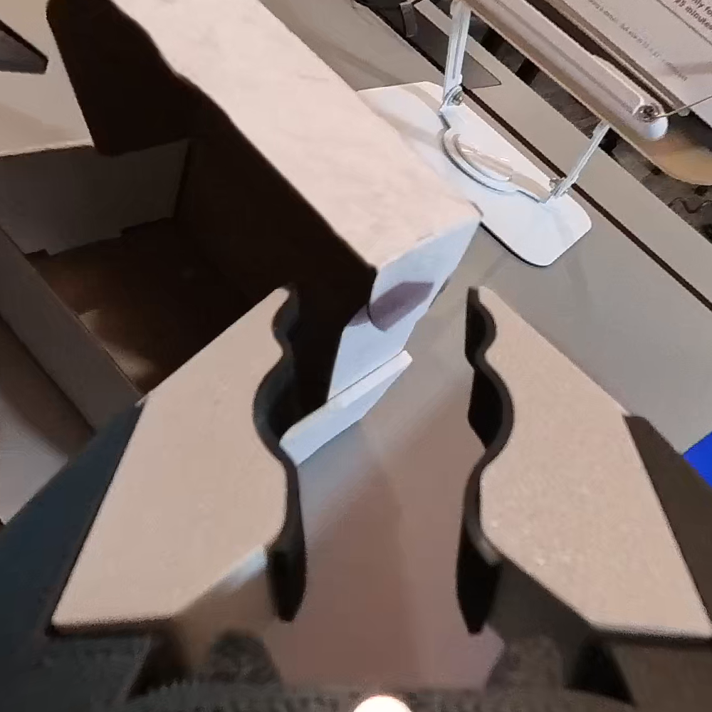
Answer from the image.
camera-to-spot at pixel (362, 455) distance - 0.275m
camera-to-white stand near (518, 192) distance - 0.521m
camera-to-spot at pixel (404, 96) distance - 0.538m
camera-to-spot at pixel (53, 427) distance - 0.223m
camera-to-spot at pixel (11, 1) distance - 0.368m
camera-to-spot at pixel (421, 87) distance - 0.570m
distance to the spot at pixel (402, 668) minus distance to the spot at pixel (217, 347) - 0.115m
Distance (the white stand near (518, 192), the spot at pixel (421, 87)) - 0.156m
